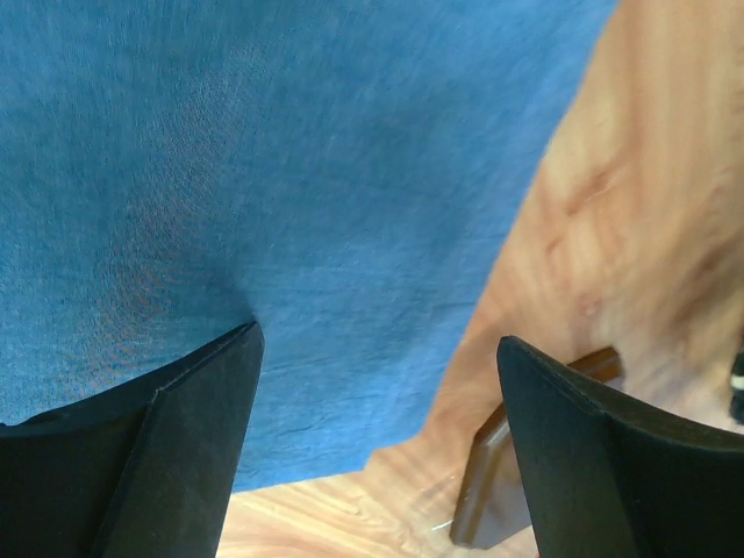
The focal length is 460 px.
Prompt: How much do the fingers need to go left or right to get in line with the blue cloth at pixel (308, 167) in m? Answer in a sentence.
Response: Centering the tool tip on the blue cloth calls for a sideways translation of 0.021 meters to the left.

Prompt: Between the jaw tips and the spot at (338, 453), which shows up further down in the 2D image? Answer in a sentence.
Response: In the 2D image, the spot at (338, 453) appears further down.

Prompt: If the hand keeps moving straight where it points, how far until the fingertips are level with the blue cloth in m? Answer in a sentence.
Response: Measured along the approach axis, the fingertips are short of the blue cloth by 0.032 meters.

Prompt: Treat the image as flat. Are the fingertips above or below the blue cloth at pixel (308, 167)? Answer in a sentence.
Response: In the image, the fingertips are below the blue cloth at pixel (308, 167).

